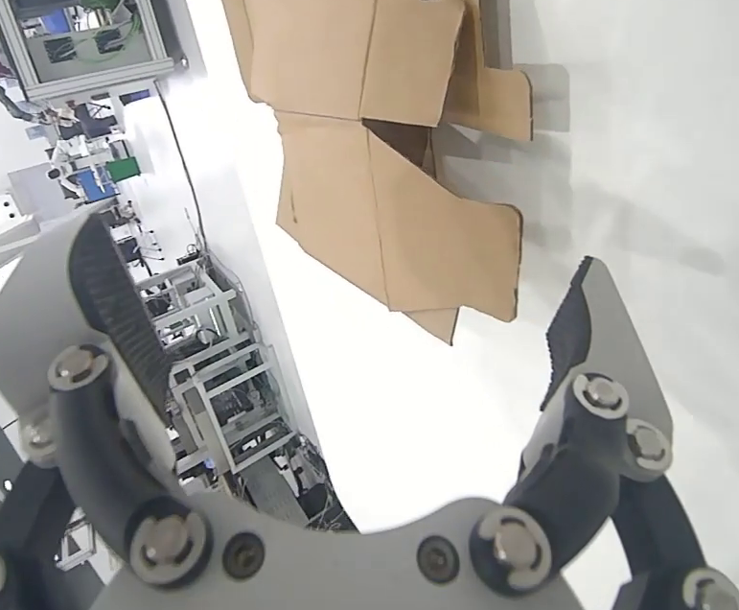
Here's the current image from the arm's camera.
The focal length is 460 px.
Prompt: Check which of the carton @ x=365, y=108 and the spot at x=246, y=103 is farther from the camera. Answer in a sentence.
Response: Ranking the carton @ x=365, y=108 and the spot at x=246, y=103 by depth, the farther comes out as the spot at x=246, y=103.

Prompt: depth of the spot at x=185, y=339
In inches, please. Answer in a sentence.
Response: Looking through the camera, the spot at x=185, y=339 is about 174.4 inches away.

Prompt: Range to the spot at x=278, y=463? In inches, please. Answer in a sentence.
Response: Along the camera's viewing axis, the spot at x=278, y=463 is 187.3 inches out.

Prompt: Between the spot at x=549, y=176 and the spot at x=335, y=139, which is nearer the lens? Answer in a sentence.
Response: Between the spot at x=549, y=176 and the spot at x=335, y=139, the nearer to the camera turns out to be the spot at x=549, y=176.

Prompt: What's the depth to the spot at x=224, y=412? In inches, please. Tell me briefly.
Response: The spot at x=224, y=412 sits 197.0 inches from the camera.

